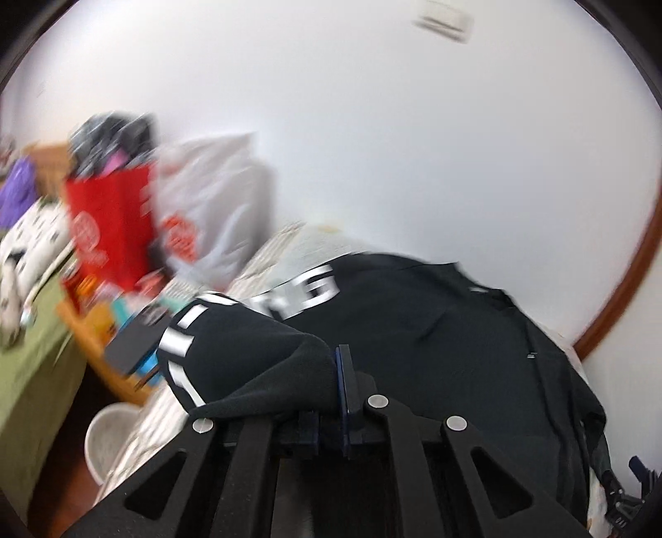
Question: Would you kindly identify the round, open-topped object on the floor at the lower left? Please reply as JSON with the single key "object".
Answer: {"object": "white bucket or bin"}

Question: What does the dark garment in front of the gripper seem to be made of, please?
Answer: Soft fabric

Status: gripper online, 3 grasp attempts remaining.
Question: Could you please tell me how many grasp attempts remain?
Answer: There are 3 grasp attempts remaining.

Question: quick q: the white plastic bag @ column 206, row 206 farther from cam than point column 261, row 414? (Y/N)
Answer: Y

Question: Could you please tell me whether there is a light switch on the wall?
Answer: Yes, there is a white switch near the top of the wall.

